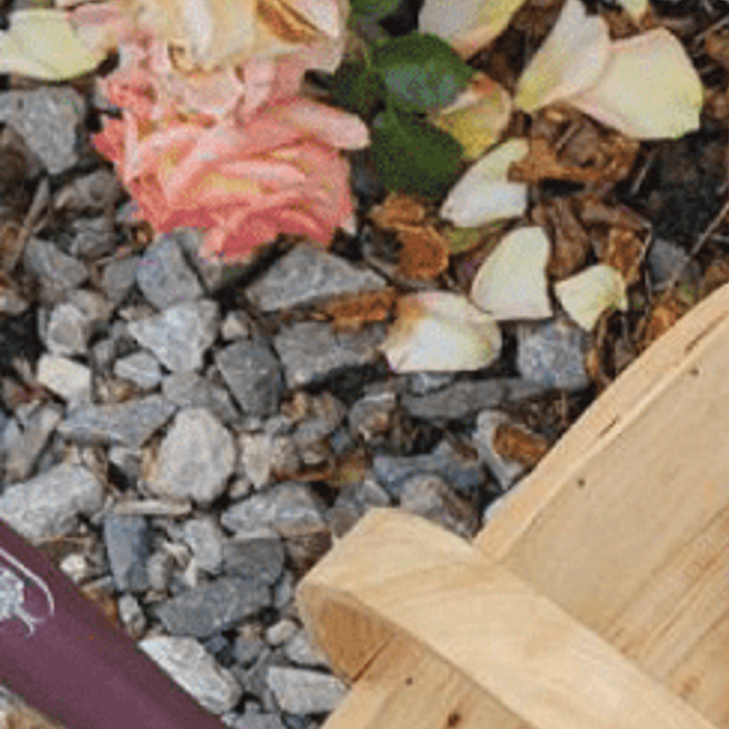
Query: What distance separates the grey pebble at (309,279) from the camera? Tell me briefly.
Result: Around 145 centimeters.
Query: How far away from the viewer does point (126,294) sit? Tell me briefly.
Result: Somewhere near 147 centimeters.
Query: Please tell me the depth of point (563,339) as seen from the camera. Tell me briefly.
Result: The camera is 145 centimeters from point (563,339).
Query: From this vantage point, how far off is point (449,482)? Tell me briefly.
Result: Approximately 144 centimeters.
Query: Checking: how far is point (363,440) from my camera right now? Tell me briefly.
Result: Close to 145 centimeters.
